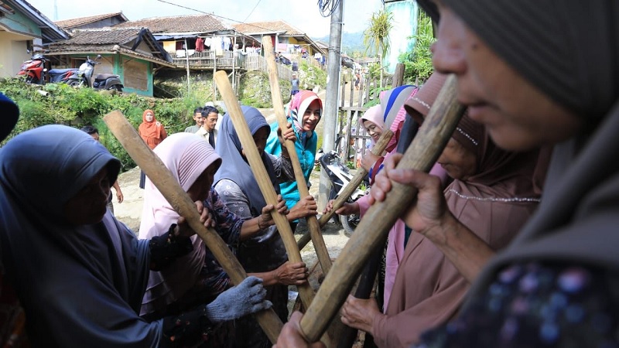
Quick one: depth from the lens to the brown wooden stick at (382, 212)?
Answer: I'd say 1.31 m.
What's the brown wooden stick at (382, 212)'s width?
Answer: The brown wooden stick at (382, 212): about 0.07 m.
